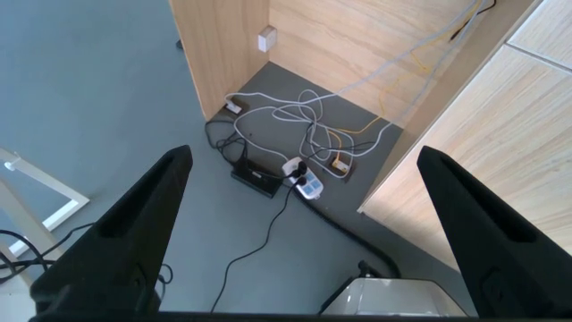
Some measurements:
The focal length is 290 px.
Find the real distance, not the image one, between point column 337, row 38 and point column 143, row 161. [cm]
82.8cm
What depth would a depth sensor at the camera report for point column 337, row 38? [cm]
107.1cm
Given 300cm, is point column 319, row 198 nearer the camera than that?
yes
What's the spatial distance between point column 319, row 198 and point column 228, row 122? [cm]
45.9cm
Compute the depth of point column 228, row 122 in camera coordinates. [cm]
117.5cm
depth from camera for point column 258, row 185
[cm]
105.1cm
